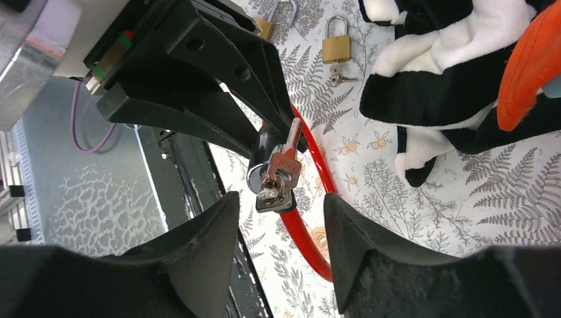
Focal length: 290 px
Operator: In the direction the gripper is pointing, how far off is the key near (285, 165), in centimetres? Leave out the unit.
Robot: 1.6
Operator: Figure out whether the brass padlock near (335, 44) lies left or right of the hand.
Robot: right
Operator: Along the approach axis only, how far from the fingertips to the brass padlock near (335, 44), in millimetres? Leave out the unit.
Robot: 275
